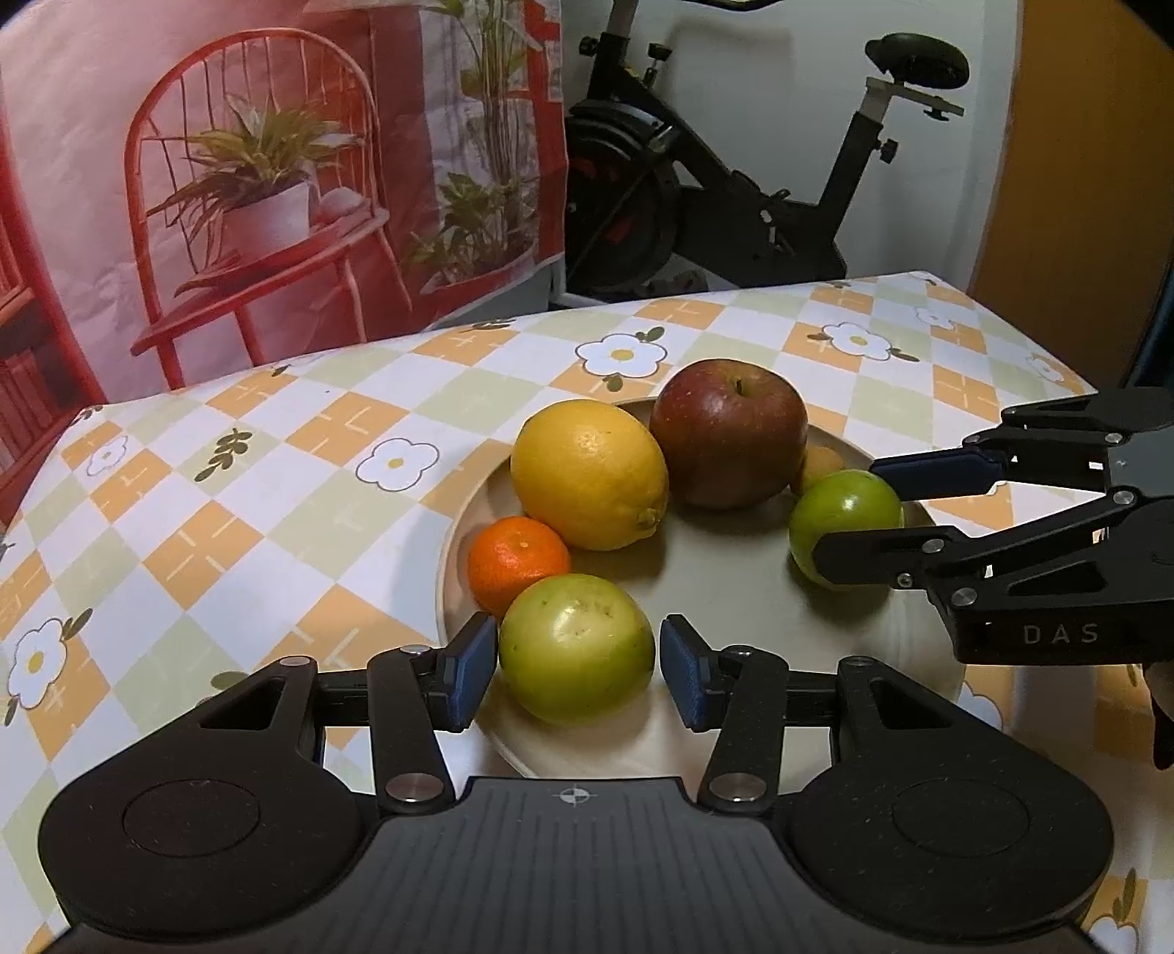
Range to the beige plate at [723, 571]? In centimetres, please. approx. 21.0 centimetres
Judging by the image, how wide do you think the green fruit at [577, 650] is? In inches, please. approx. 1.7 inches
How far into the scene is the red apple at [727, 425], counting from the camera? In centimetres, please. approx. 19.9 centimetres
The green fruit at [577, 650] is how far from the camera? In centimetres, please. approx. 14.5 centimetres
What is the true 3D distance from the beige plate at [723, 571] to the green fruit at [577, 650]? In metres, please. approx. 0.088 metres
